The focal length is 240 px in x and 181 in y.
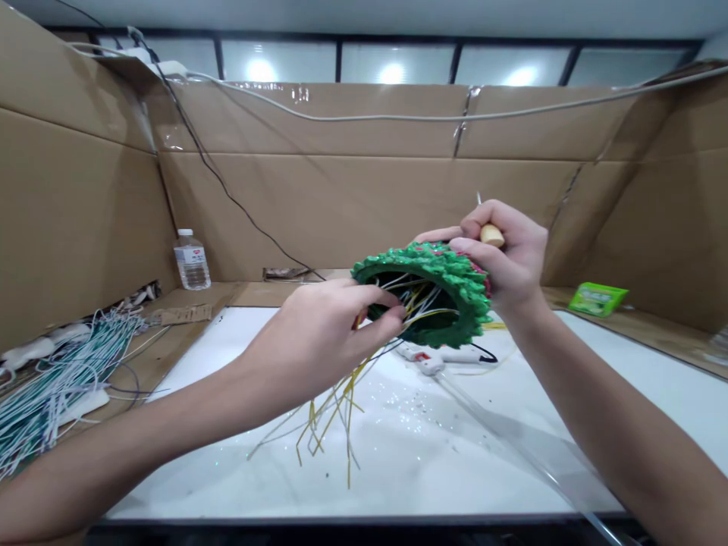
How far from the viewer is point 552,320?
0.214 meters

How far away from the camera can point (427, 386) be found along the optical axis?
34.3 centimetres

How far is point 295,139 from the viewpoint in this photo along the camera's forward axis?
1.772ft

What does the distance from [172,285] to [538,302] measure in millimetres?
742

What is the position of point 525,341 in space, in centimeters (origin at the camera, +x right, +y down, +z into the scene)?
(13.5, 7.9, 23.1)

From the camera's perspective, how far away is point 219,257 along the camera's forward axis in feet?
2.065

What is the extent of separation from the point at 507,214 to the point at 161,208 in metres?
0.712

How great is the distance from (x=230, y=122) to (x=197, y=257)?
1.377ft

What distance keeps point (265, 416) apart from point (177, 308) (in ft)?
1.630

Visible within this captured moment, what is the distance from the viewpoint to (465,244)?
18.1cm

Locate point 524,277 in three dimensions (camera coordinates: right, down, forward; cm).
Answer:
(10.2, 0.4, 17.7)

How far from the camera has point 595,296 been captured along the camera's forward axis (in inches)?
25.16

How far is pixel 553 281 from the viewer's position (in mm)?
832

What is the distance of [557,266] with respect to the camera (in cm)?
80.9

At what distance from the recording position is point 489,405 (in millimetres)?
327

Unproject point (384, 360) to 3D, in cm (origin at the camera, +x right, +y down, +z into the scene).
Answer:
(2.9, 18.7, 38.9)

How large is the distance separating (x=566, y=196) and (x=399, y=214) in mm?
427
